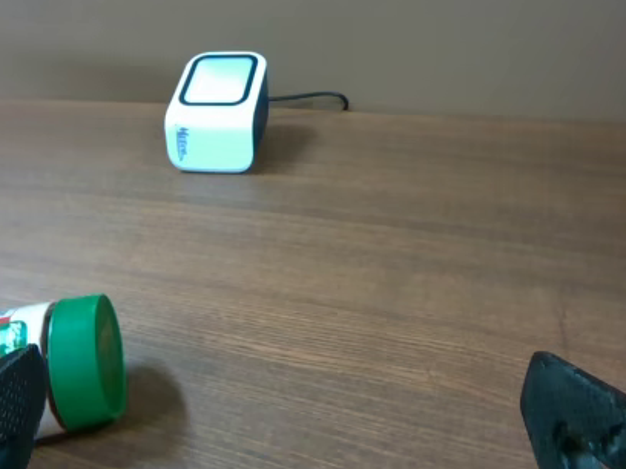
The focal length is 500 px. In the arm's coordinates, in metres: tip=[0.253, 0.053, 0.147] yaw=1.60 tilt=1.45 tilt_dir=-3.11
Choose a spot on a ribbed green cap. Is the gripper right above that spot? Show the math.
Ribbed green cap: at (85, 356)
Where the gripper would land: below the image
Offset right in the image ≈ -0.101 m
Offset up in the image ≈ 0.097 m
Image right, in the arm's axes = (cos(yaw), sin(yaw)) = (cos(1.60), sin(1.60)) = (-0.029, 1.000)
Image up, in the arm's axes = (-sin(yaw), cos(yaw)) = (-1.000, -0.029)
Move = offset right · image right + offset up · image up = -0.101 · (-0.029, 1.000) + 0.097 · (-1.000, -0.029) = (-0.094, -0.104) m
Target = tip + move = (0.253, 0.053) + (-0.094, -0.104) = (0.159, -0.051) m
Distance to move = √((-0.094)² + (-0.104)²) = 0.140 m
Lined up (within 0.02 m)? 0.140 ≥ 0.02, so no
